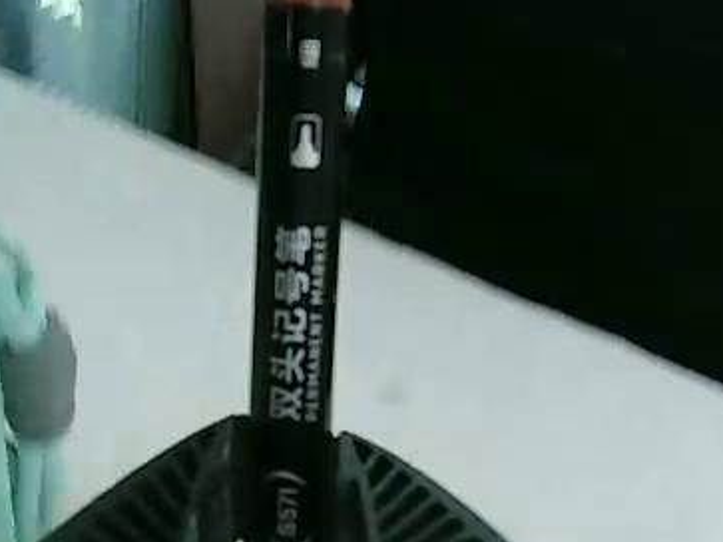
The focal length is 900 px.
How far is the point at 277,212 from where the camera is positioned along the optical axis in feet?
0.420

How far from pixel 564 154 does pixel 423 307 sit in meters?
0.243

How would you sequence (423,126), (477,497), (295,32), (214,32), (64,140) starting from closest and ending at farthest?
(295,32) → (477,497) → (64,140) → (423,126) → (214,32)

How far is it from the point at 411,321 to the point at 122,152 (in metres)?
0.214

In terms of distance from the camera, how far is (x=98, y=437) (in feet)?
1.277

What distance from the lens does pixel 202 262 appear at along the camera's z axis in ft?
1.604

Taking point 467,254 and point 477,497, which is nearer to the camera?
point 477,497

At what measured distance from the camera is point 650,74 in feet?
1.974

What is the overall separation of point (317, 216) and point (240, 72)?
1229 mm

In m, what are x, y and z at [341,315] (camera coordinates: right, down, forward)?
(-0.011, 0.024, 0.475)

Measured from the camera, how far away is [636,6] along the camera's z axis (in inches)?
22.61

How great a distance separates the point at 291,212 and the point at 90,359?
32.3 centimetres

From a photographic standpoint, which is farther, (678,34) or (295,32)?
(678,34)

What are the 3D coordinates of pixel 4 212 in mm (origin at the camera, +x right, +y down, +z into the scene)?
(-197, -33, 492)

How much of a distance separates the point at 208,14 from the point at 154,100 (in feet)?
0.518

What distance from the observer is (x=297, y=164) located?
0.127 m

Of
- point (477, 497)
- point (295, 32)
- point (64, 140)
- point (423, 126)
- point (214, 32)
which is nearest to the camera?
point (295, 32)

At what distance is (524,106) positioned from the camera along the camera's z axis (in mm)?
670

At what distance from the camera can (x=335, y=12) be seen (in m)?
0.127

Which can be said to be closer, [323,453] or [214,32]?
[323,453]

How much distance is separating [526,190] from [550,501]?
34.9 cm

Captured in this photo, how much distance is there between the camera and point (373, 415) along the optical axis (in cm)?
42.7

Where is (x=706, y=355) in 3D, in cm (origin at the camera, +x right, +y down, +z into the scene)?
(27.0, 6.7, 71.6)
